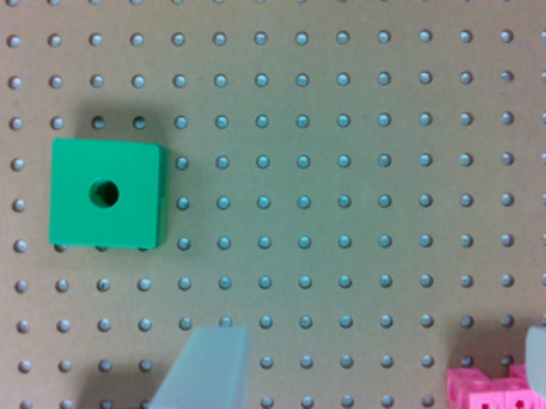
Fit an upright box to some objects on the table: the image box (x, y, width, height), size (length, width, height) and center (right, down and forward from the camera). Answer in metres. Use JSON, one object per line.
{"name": "green square block", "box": [49, 138, 120, 111], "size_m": [0.061, 0.059, 0.033], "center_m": [-0.093, -0.006, 0.311]}

